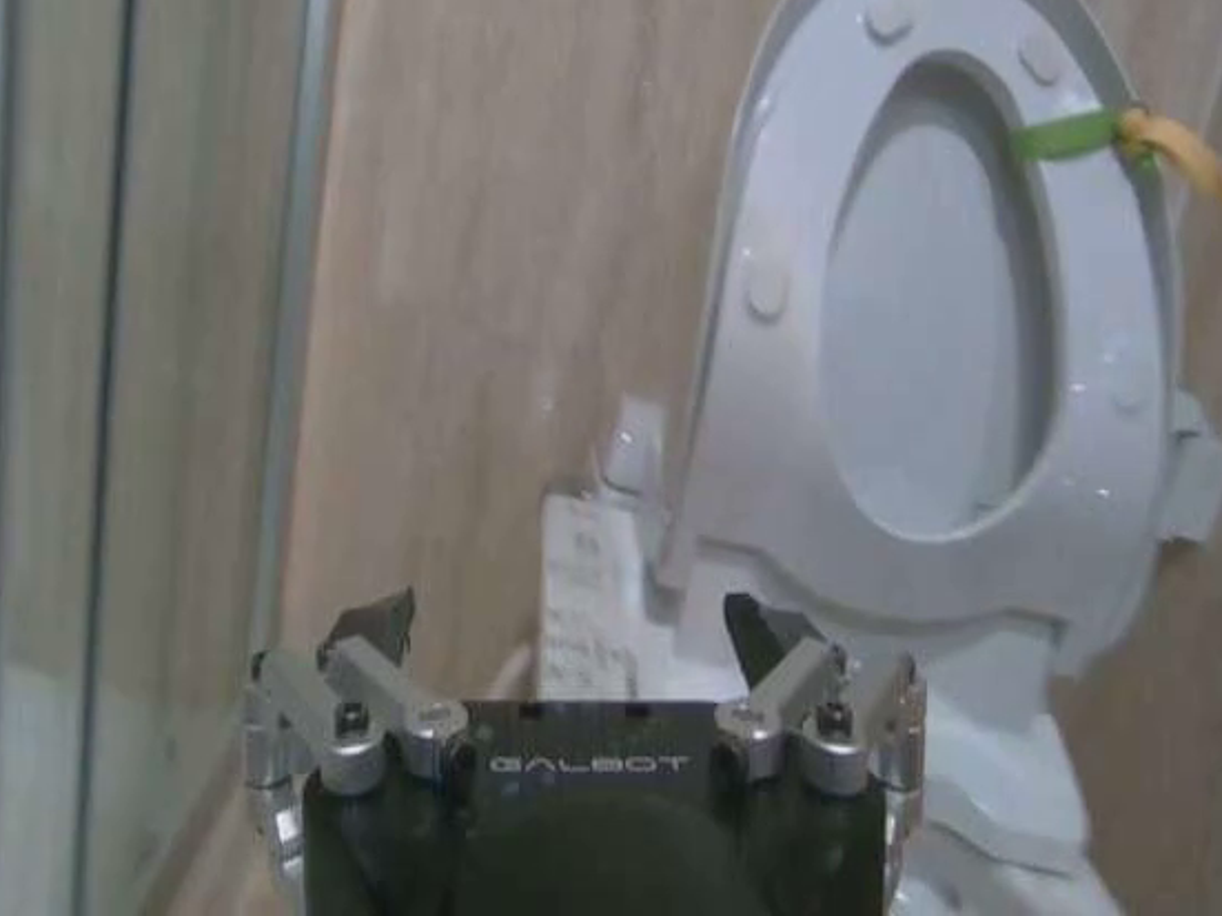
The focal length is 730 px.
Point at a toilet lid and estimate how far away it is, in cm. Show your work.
Location: (932, 389)
Edge pixels: (718, 237), (1174, 304)
Apparent size = √((1174 - 718)² + (304 - 237)²) = 461 px
Physical size ≈ 37.7 cm
Depth = focal length × physical size / apparent size = 730 × 37.7 / 461 = 59.7 cm
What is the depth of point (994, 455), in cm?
64.6
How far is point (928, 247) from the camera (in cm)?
64.0
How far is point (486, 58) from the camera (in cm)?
87.4
